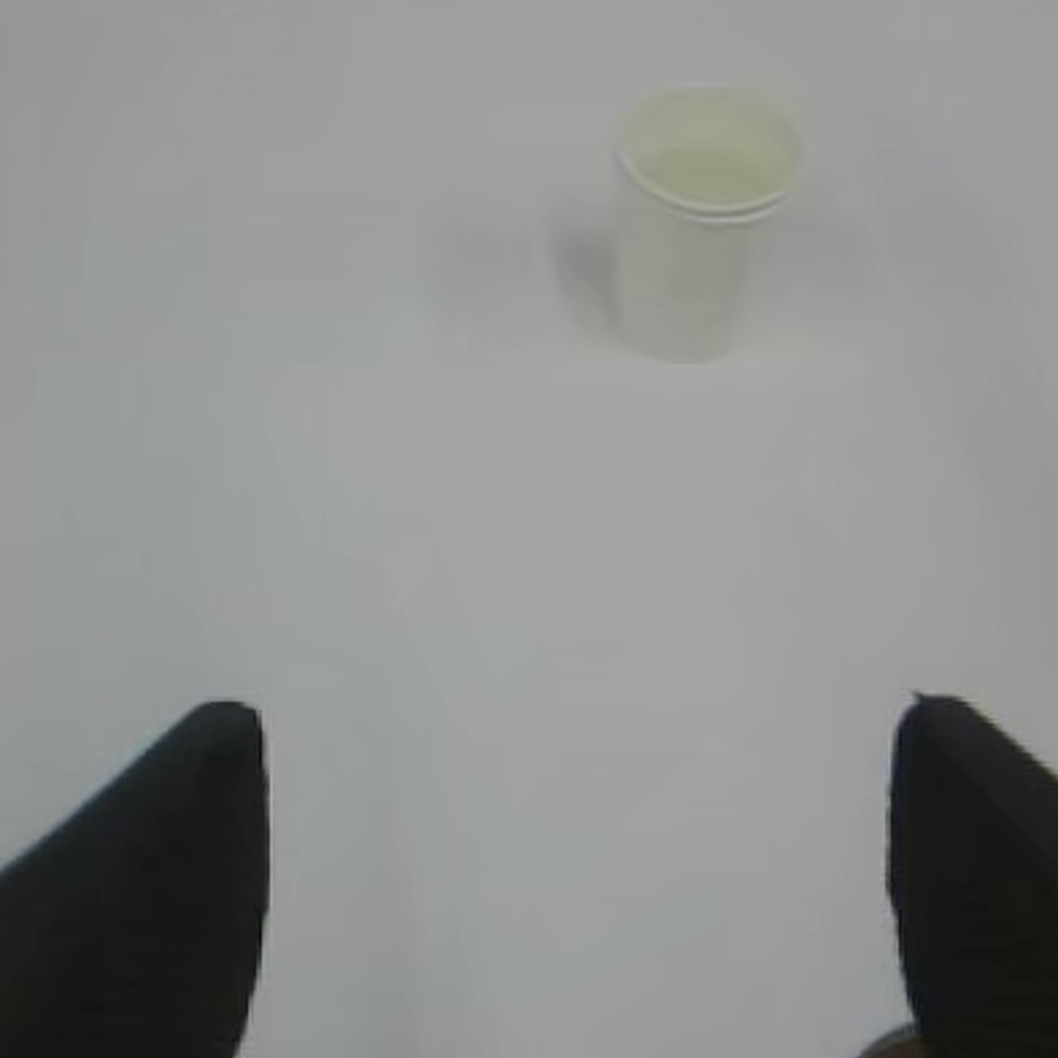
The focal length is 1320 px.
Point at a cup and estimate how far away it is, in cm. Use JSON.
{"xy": [708, 157], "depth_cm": 51.6}
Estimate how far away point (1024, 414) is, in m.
0.523
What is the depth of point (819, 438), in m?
0.510
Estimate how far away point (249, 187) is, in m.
0.586
